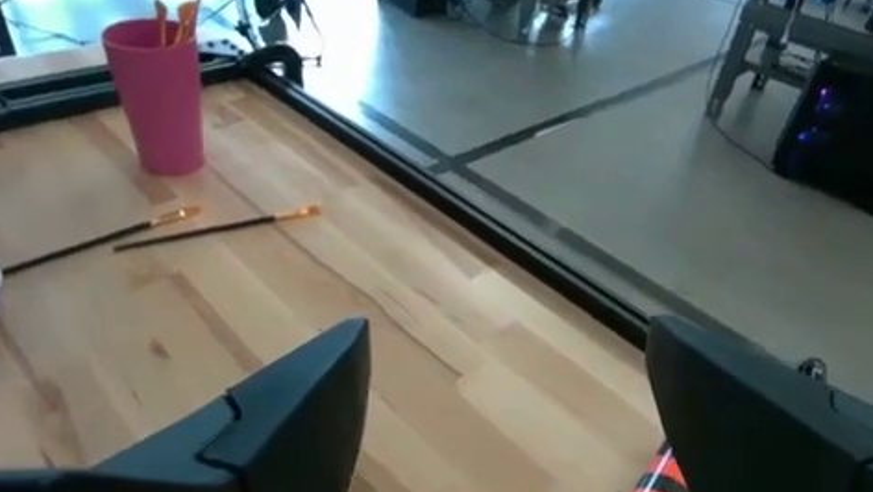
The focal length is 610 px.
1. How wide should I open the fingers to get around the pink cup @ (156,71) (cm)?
6.9
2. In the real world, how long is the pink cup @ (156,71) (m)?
0.141
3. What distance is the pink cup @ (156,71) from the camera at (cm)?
51.1
